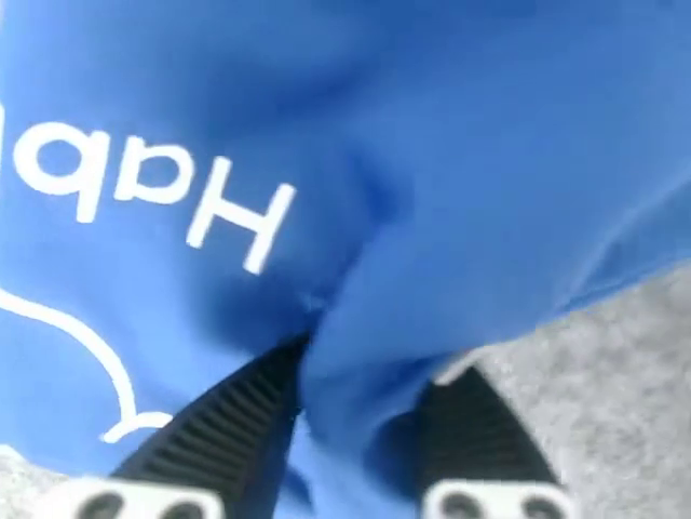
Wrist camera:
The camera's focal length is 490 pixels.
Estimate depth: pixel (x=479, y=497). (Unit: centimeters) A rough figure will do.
I'd say 8 centimeters.

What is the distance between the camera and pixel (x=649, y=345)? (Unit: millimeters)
That's 116 millimeters.

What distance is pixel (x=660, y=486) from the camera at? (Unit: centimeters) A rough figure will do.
Roughly 13 centimeters from the viewpoint.

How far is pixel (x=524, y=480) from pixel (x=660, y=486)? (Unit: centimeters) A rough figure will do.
About 8 centimeters.

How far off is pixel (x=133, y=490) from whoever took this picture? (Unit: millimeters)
Estimated at 75 millimeters.

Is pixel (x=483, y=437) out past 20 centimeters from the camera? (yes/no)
No

